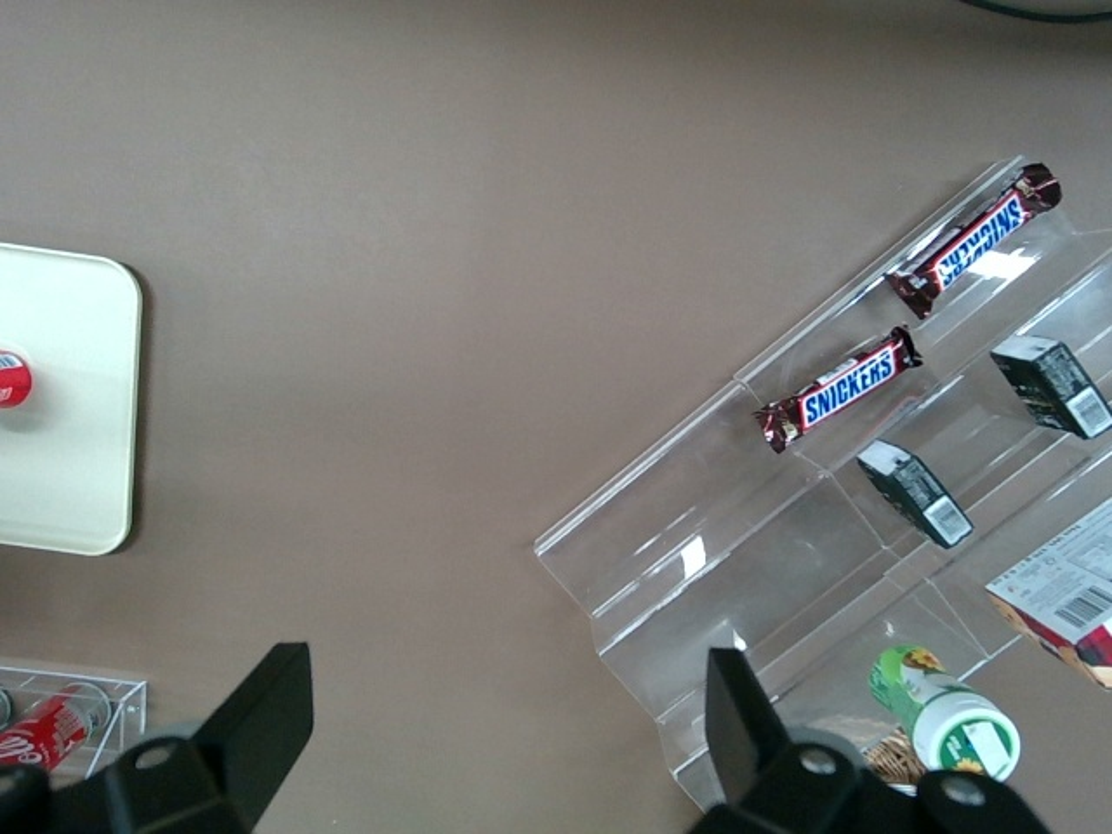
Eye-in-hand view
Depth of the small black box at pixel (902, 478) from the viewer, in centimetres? 46.2
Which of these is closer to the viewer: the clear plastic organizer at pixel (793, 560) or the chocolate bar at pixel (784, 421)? chocolate bar
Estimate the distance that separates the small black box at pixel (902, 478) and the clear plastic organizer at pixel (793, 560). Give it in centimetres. 17.8
